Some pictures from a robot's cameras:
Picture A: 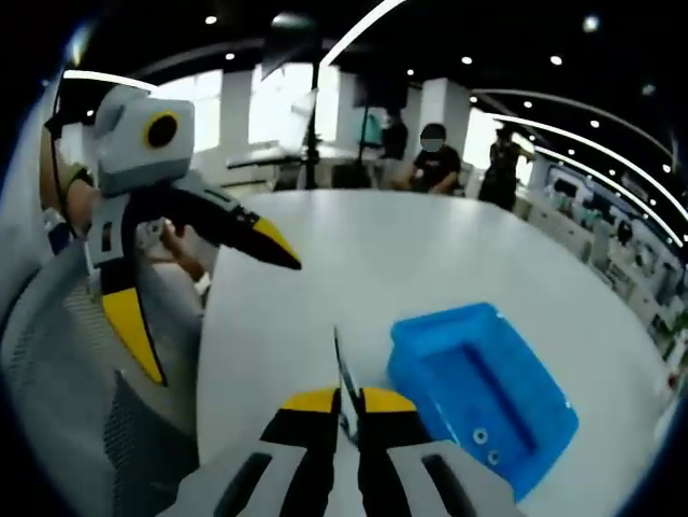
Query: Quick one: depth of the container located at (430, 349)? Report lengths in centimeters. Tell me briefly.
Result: Close to 21 cm.
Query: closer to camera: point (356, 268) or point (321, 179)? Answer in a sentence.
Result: It's point (356, 268).
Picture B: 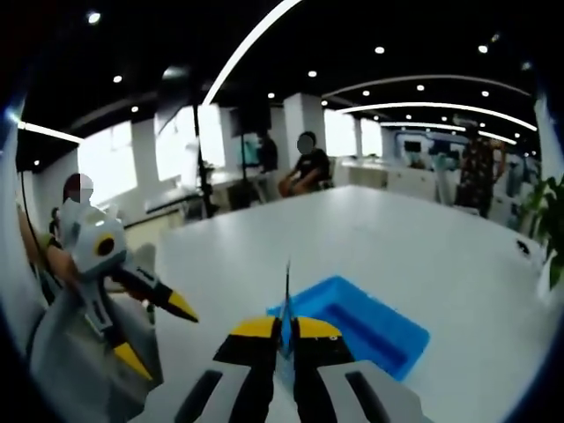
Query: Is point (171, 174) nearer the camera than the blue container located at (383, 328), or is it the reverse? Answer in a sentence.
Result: The closer one is the blue container located at (383, 328).
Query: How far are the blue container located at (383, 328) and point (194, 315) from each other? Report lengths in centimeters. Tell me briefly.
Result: Estimated: 24 cm.
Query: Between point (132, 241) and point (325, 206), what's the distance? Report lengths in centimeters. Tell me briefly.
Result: Approximately 330 cm.
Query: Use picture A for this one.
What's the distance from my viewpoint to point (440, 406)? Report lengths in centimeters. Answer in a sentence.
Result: It's about 12 cm away.
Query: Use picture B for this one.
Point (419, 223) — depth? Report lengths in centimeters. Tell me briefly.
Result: Around 54 cm.
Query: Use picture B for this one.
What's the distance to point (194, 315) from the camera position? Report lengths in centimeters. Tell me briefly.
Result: Estimated at 20 cm.
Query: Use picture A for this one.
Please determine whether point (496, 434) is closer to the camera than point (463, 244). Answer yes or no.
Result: yes
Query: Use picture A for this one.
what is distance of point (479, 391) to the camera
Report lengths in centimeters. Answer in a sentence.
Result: Point (479, 391) sits about 17 cm away.
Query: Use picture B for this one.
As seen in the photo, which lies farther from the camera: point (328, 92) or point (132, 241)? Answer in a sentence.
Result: The farther one is point (328, 92).
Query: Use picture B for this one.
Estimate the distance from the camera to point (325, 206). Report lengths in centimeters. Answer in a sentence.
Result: I'd say 77 cm.
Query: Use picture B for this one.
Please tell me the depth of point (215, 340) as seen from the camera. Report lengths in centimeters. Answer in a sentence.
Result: I'd estimate 22 cm.
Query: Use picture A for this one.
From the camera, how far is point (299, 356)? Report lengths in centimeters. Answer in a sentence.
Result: It's roughly 20 cm from the lens.
